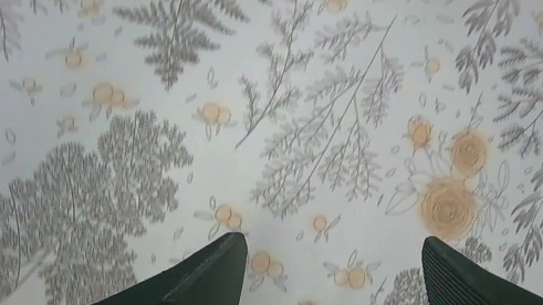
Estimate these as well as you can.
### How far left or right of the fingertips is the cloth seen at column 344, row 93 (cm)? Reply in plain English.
Measured left/right from the fingertips, the cloth sits 0.7 cm right.

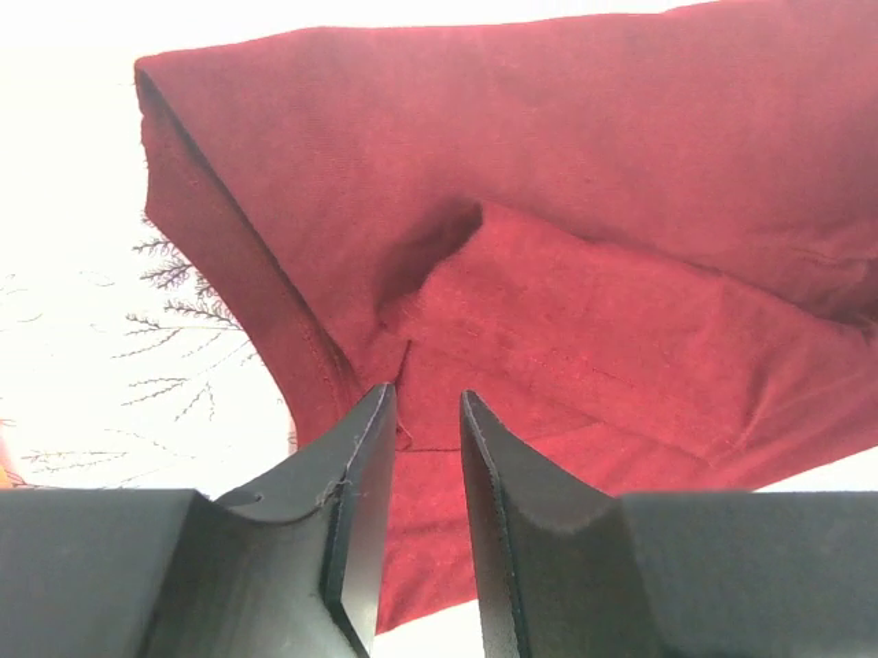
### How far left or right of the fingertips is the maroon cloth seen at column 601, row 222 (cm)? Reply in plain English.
Measured left/right from the fingertips, the maroon cloth sits 6.7 cm right.

